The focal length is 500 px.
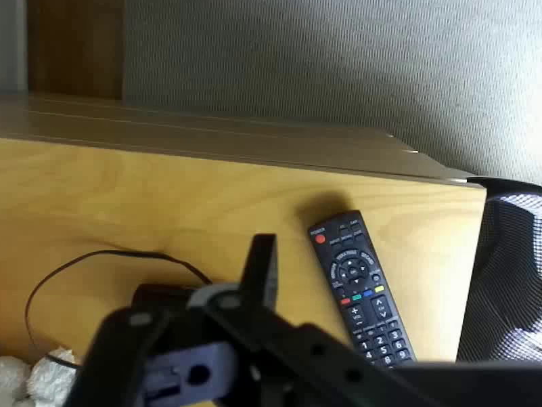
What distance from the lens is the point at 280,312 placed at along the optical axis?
47.1cm

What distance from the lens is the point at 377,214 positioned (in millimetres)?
443

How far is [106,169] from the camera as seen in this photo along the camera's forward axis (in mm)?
460

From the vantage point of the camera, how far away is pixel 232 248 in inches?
18.26

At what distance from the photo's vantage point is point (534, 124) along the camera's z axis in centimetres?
111.6

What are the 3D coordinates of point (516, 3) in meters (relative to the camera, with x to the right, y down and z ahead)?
(0.549, -0.448, 1.064)

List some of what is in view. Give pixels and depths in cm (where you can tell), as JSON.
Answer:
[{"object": "remote control", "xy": [358, 285], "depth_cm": 43.7}, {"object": "mesh bin", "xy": [519, 272]}]

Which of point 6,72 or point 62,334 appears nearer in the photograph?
point 62,334

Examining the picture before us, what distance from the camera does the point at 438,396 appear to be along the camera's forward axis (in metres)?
0.09

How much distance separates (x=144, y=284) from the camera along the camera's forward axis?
479mm

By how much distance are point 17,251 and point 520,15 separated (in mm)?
1090

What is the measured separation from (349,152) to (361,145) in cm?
11.6

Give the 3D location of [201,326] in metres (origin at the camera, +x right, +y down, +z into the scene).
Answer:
(-0.015, 0.028, 0.114)

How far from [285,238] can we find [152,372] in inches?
14.10

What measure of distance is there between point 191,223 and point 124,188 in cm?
6.7

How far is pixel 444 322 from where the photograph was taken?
0.46m

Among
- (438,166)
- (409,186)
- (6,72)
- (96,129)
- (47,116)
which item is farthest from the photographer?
(6,72)

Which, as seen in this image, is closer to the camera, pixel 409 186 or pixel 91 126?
pixel 409 186
